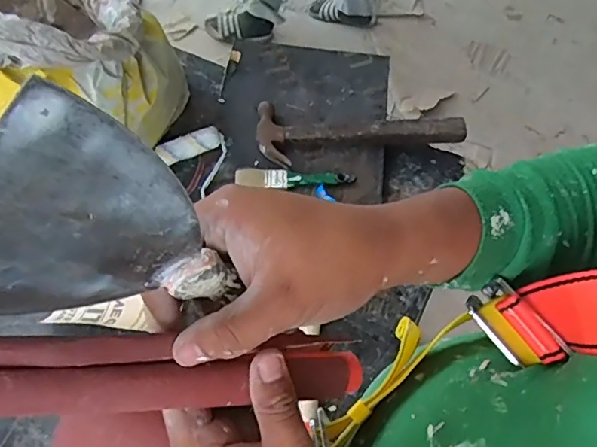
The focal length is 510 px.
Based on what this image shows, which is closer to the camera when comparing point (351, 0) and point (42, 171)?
point (42, 171)

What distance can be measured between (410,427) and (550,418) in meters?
0.098

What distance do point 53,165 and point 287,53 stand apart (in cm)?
82.7

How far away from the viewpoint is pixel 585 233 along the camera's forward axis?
1.100 ft

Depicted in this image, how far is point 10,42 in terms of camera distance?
575 mm

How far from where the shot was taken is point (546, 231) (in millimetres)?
321

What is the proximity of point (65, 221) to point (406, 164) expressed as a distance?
2.364 feet

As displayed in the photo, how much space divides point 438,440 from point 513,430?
0.049 meters

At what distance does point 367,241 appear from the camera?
0.261 meters

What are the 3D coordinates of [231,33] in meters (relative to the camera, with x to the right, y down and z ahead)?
(-0.267, -0.760, 2.047)

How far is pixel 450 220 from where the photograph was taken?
29.2 centimetres

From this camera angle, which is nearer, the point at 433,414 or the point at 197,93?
the point at 433,414

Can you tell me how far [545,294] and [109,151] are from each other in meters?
0.261

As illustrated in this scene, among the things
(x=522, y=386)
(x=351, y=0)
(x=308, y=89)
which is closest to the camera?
(x=522, y=386)

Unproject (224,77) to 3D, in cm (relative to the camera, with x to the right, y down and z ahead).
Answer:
(-13.6, -26.8, 93.6)

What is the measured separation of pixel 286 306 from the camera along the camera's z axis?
0.245 metres

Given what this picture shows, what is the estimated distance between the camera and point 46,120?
16.2 centimetres

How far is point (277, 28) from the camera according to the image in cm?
202.9

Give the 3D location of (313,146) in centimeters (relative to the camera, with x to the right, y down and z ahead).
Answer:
(2.4, -12.6, 83.8)

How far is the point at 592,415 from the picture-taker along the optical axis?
0.816 ft

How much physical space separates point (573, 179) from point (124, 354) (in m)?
0.296

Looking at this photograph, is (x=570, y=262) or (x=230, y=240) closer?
(x=230, y=240)

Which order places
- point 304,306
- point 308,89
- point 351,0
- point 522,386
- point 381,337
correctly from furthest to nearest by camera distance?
point 351,0
point 308,89
point 381,337
point 522,386
point 304,306
